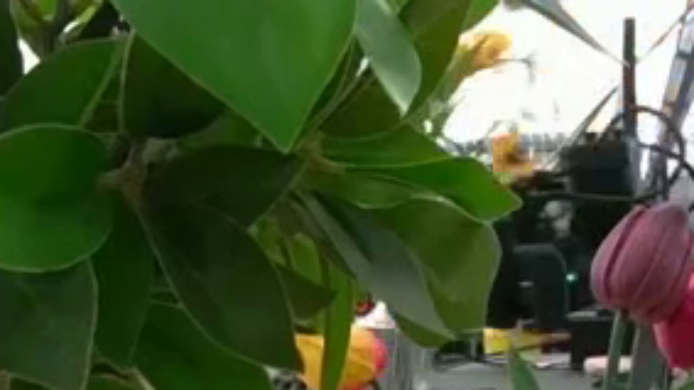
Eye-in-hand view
lens-to-spot at pixel (180, 366) distance (inches): 5
estimated depth of the spot at pixel (344, 20) (inches): 3
the spot at pixel (685, 325) distance to camera (inches): 12
the spot at pixel (239, 369) or the spot at pixel (638, 244) nearer camera: spot at pixel (239, 369)
